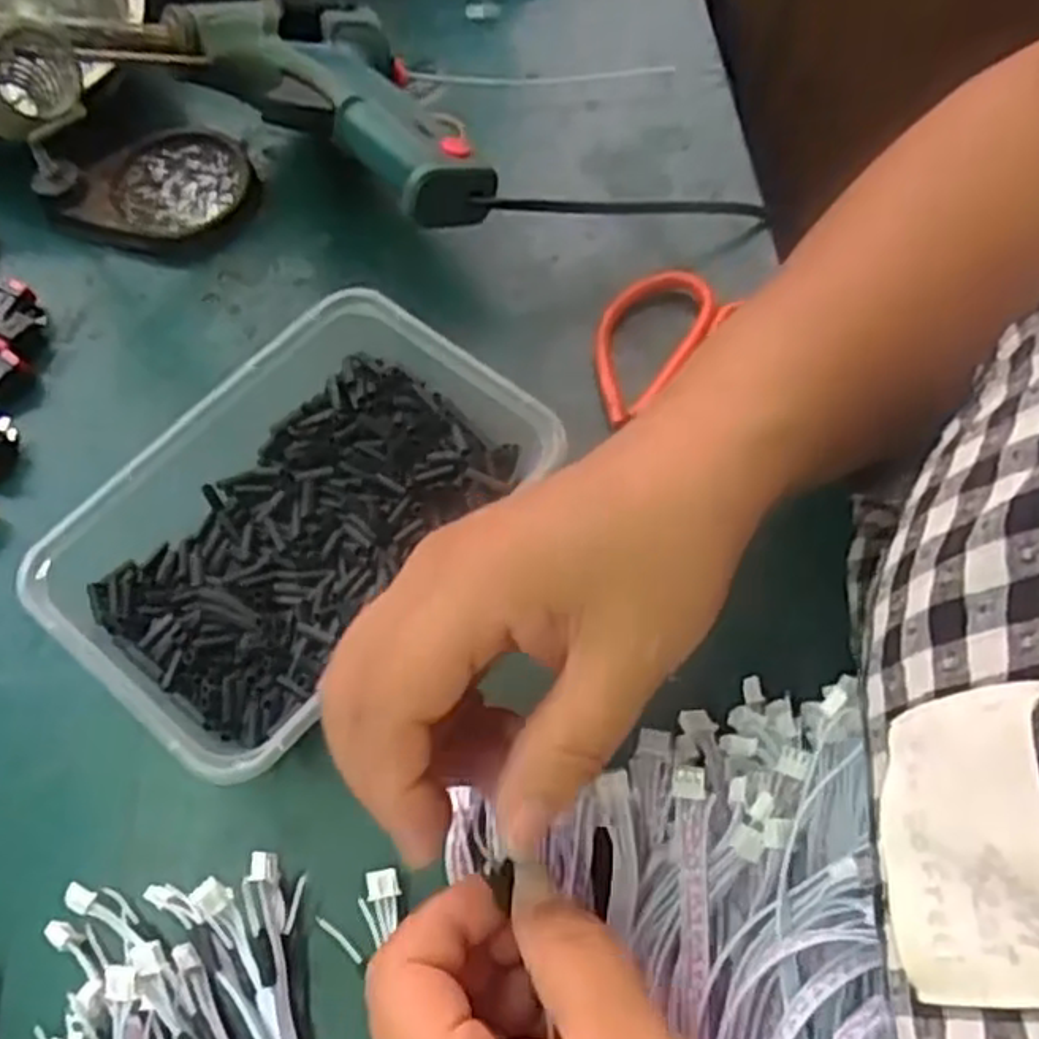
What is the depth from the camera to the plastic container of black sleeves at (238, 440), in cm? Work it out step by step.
Edge pixels: (456, 344), (115, 699)
True size parallel to the image plane ≈ 17.4 cm
Apparent size = sqrt((456 - 115)^2 + (699 - 344)^2) = 492 px
Focal length ≈ 970 px
Distance = focal length * true size / apparent size = 970 * 17.4 / 492 = 34.3 cm
